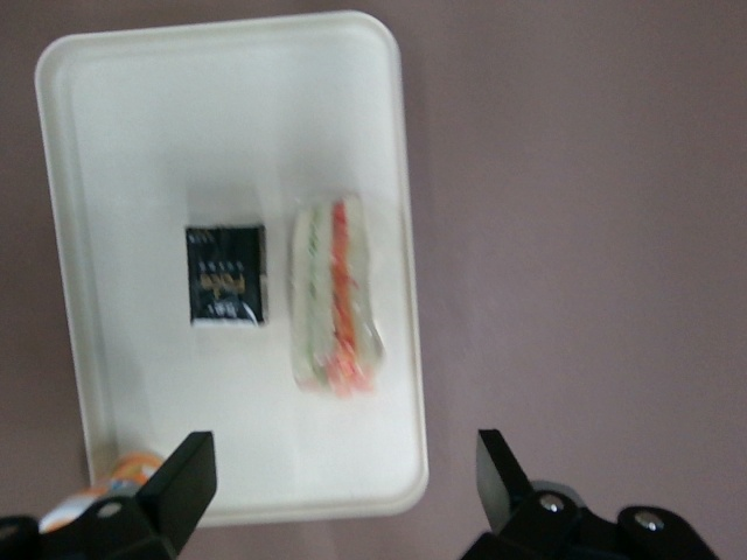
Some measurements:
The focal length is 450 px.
Before approaching the small black packet, the arm must first move 9.9 centimeters to the left and 4.2 centimeters up.
The side of the gripper that the tray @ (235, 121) is on is the left.
To be level with the small black packet, the gripper must still advance 17.2 centimeters.
Along the tool axis, the tray sits beyond the tool tip by 20.5 centimeters.
